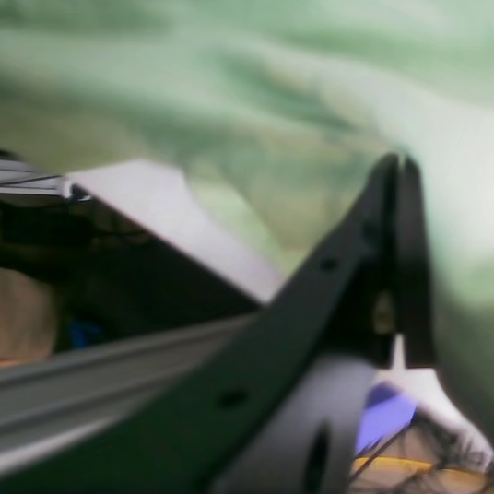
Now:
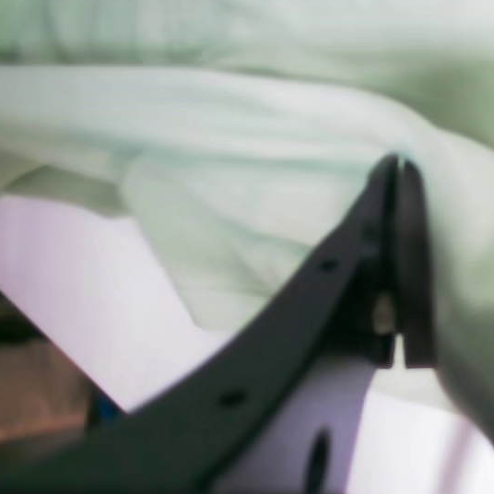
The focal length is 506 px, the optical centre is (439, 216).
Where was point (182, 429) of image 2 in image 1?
on the gripper
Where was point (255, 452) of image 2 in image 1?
on the gripper
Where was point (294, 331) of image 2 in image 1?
on the gripper
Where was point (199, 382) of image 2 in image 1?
on the gripper
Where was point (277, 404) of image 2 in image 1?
on the gripper
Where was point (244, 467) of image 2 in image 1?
on the gripper
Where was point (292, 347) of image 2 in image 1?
on the gripper
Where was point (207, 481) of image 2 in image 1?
on the gripper
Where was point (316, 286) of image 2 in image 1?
on the gripper
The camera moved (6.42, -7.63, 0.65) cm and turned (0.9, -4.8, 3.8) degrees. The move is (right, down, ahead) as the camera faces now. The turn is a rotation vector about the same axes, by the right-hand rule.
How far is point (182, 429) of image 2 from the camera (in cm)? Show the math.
In image 1: it moves with the camera, so can't triangulate
Estimated depth ≈ 5.3 cm
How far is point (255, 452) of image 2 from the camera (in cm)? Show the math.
In image 1: it moves with the camera, so can't triangulate
Estimated depth ≈ 5.2 cm
